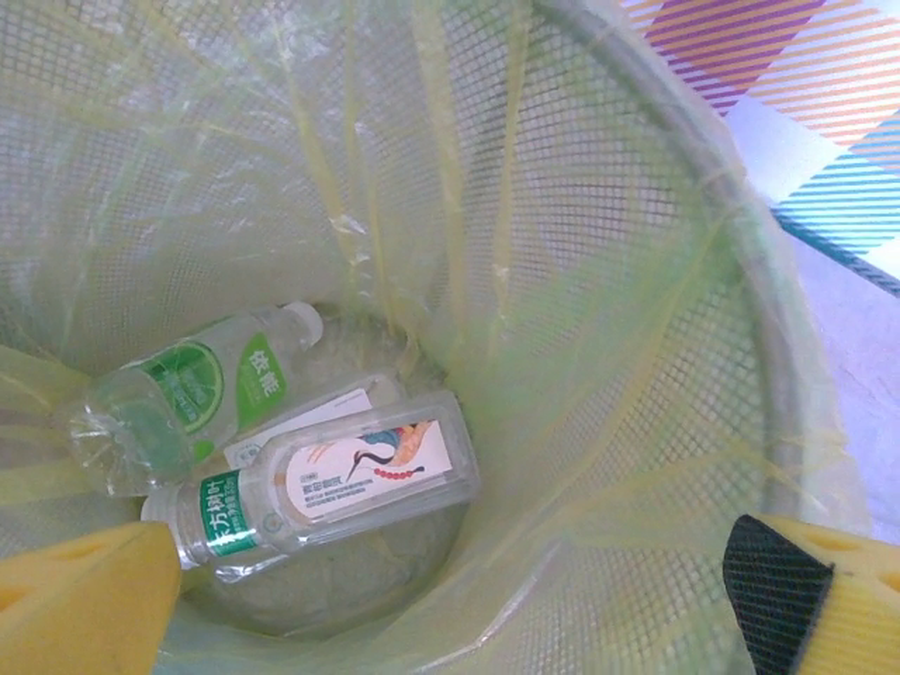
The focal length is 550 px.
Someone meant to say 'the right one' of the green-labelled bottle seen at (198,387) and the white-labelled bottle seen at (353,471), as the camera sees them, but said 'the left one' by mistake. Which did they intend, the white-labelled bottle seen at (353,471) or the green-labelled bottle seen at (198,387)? the white-labelled bottle
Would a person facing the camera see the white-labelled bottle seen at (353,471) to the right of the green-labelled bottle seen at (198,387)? no
